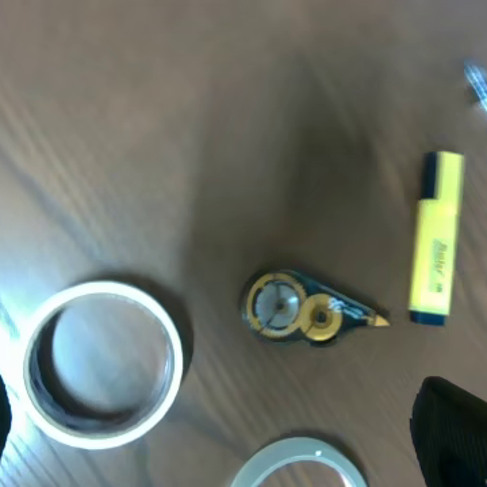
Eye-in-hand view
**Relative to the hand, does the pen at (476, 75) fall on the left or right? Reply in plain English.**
Pretty sure it's right.

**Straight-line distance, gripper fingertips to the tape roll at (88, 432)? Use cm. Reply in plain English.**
Close to 18.2 centimeters.

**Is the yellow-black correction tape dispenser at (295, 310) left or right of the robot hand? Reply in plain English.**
right

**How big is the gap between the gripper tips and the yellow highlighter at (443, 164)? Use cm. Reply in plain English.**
Roughly 26.8 centimeters.

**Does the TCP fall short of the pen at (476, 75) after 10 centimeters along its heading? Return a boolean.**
true

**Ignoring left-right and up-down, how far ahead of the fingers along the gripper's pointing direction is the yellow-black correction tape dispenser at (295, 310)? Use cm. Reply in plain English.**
Close to 15.7 centimeters.

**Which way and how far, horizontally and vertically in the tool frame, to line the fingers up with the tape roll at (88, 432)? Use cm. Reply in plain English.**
To line the gripper up with the tape roll at (88, 432) in its own frame, it should move 6.7 centimeters to the left and 13.3 centimeters down.

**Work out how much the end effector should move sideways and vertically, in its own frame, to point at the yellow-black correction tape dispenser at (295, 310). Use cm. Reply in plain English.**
It's 5.6 centimeters to the right and 8.6 centimeters down.

